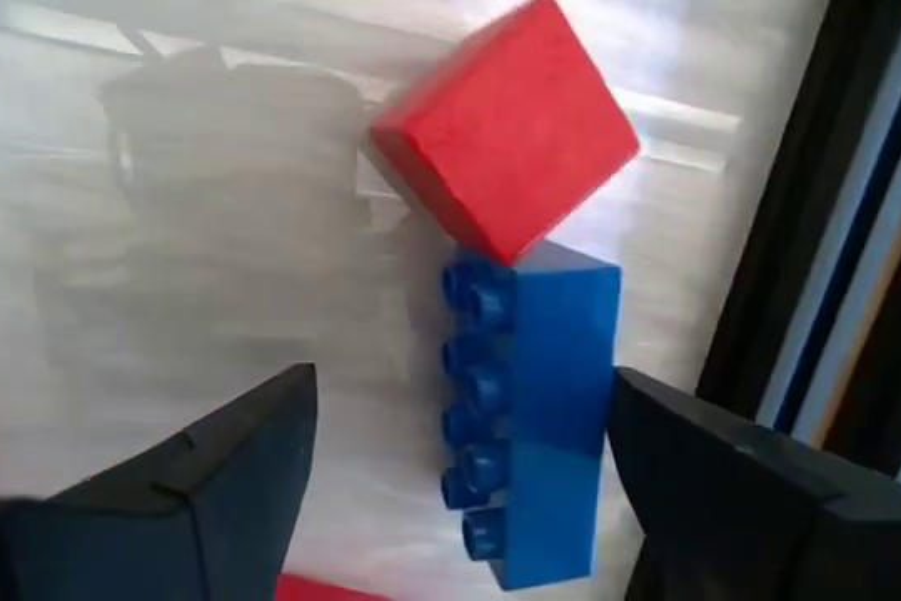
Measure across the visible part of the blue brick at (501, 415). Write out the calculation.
True size ~ 3.3 cm
Edge pixels: (444, 415), (606, 415)
Size in the image = 606 - 444 = 162 px
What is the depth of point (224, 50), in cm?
9.8
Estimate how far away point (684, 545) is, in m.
0.08
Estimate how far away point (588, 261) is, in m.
0.10
